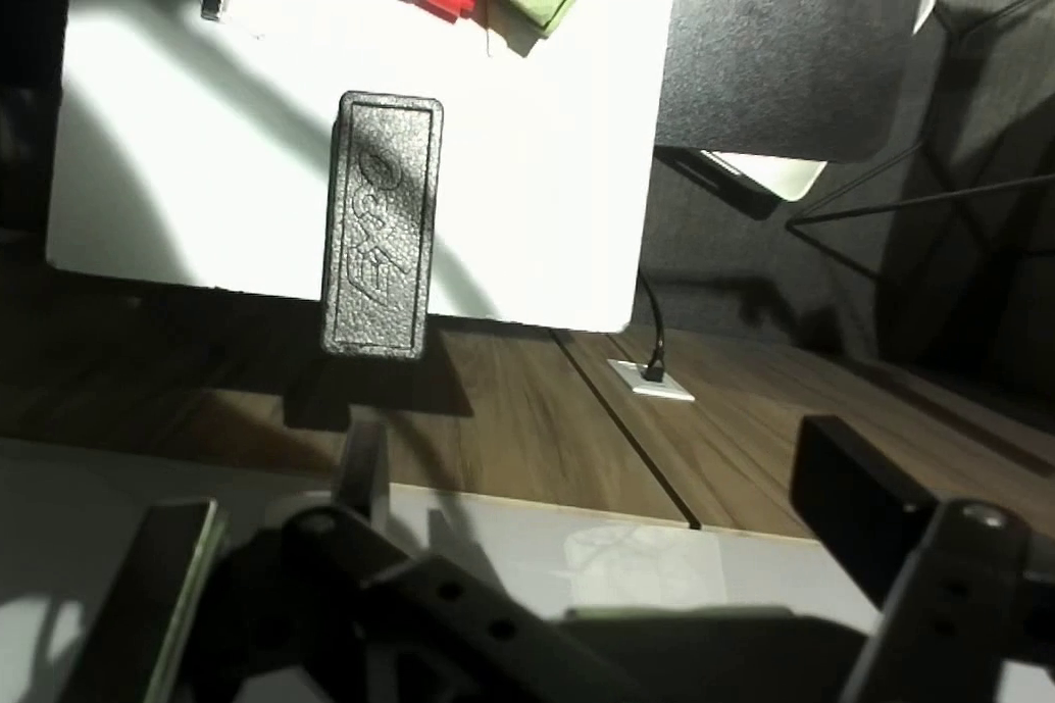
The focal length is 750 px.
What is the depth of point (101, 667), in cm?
8.2
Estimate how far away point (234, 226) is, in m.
0.381
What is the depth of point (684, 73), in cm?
42.3
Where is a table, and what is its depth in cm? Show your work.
Location: (547, 205)
Opposite edges: (63, 109), (650, 168)
Size in pixels = √((650 − 63)² + (168 − 109)²) = 590 px
Real size ≈ 29.9 cm
Depth = focal length × real size ÷ size in pixels = 750 × 29.9 ÷ 590 = 38.0 cm
